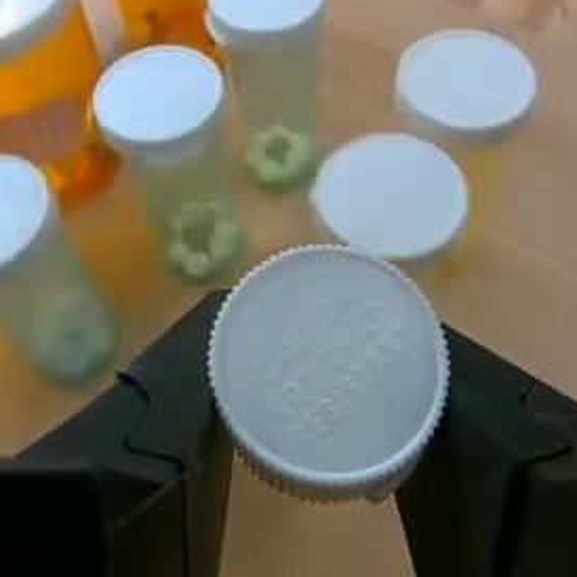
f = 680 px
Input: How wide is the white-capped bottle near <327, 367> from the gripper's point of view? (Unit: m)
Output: 0.027 meters
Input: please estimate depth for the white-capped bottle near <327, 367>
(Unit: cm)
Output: Maybe 7.5 centimeters.
